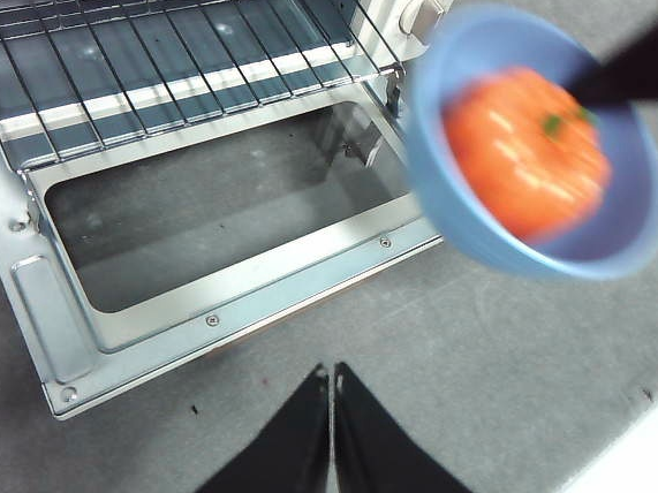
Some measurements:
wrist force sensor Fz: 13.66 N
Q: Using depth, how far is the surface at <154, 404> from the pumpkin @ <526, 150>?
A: 0.237 meters
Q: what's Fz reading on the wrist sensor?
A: 13.66 N
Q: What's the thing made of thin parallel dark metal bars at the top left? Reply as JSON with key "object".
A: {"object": "wire oven rack"}
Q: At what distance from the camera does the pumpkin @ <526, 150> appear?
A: 0.239 meters
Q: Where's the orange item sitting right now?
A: It's inside the blue bowl.
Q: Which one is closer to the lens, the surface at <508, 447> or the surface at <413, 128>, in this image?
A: The surface at <413, 128>
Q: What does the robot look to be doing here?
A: It seems to be moving a bowl with something in it near an open toaster oven, maybe to load it.
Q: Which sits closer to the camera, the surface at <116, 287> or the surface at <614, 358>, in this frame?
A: The surface at <116, 287>
